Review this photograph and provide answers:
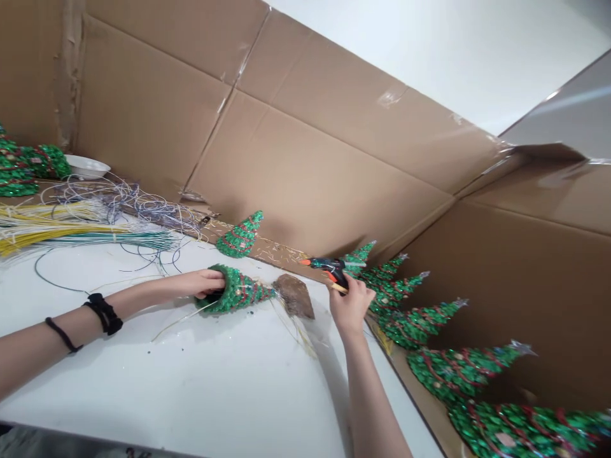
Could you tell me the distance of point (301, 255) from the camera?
751 mm

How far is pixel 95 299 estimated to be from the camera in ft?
0.564

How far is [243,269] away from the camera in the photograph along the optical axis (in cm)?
49.3

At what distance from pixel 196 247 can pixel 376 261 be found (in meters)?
0.681

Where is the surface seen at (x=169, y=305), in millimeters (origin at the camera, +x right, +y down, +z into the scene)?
(-216, 165, 280)

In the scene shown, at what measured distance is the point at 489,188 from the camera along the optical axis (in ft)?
2.425

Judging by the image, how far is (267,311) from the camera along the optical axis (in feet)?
1.319

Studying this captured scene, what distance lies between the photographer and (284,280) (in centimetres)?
52.8

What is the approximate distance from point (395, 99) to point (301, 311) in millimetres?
667

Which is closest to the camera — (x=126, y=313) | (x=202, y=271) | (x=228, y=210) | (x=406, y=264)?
(x=126, y=313)

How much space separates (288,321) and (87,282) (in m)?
0.366

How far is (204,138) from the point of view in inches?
19.57

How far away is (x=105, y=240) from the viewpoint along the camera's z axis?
30.5cm

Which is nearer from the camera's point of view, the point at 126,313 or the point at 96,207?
the point at 126,313

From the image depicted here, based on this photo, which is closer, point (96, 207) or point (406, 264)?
point (96, 207)

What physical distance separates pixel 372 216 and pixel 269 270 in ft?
1.361

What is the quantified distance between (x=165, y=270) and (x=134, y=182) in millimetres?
374

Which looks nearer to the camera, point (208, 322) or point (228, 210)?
point (208, 322)

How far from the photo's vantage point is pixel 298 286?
544 mm

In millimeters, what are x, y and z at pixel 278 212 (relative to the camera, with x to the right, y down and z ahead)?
(-94, -73, 676)

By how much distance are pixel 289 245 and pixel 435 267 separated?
57.6 cm

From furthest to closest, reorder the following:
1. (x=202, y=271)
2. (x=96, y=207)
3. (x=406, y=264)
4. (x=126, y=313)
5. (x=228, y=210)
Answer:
(x=406, y=264), (x=228, y=210), (x=96, y=207), (x=202, y=271), (x=126, y=313)

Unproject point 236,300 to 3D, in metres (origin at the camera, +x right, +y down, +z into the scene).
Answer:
(-0.108, 0.151, 0.304)
